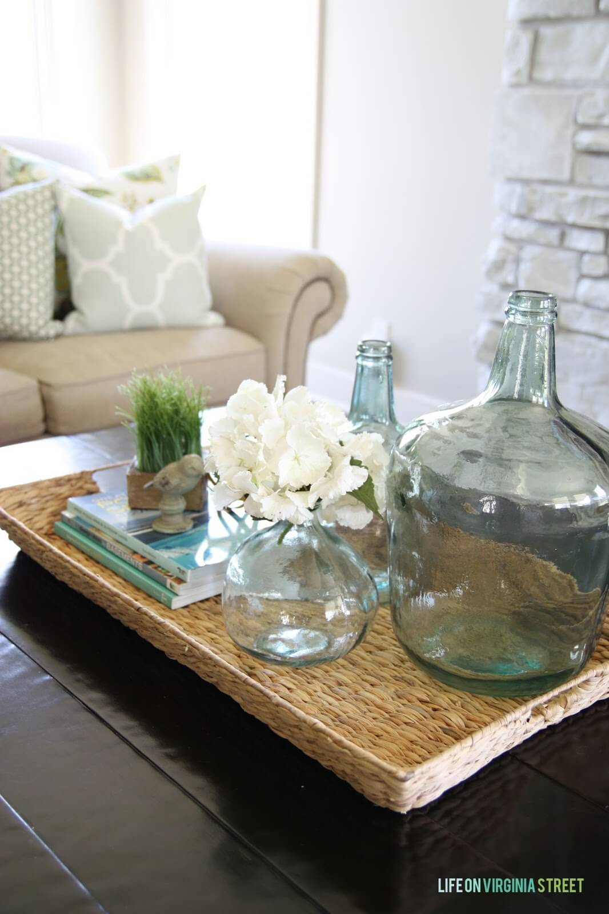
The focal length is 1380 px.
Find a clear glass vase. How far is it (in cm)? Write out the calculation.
Position in the image: (385, 426)
Edge pixels: (374, 340), (380, 601)
Size in the image = sqrt((380 - 374)^2 + (601 - 340)^2) = 261 px
True size ≈ 30.9 cm
Distance from the camera = focal length * true size / size in the image = 1380 * 30.9 / 261 = 163.4 cm
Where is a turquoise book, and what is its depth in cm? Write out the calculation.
Position in the image: (168, 548)
Edge pixels: (68, 509), (234, 549)
Size in the image = sqrt((234 - 68)^2 + (549 - 509)^2) = 171 px
True size ≈ 21.2 cm
Distance from the camera = focal length * true size / size in the image = 1380 * 21.2 / 171 = 171.1 cm
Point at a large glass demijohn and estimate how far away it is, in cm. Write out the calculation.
Position in the image: (503, 525)
Edge pixels: (487, 692), (522, 292)
Size in the image = sqrt((522 - 487)^2 + (692 - 292)^2) = 402 px
True size ≈ 41.5 cm
Distance from the camera = focal length * true size / size in the image = 1380 * 41.5 / 402 = 142.5 cm
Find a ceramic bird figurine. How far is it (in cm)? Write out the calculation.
Position in the image: (176, 493)
Edge pixels: (164, 532), (187, 455)
Size in the image = sqrt((187 - 164)^2 + (532 - 455)^2) = 80 px
True size ≈ 10.1 cm
Distance from the camera = focal length * true size / size in the image = 1380 * 10.1 / 80 = 174.2 cm
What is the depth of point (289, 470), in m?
1.40
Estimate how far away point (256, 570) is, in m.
1.47
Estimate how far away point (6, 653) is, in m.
1.54
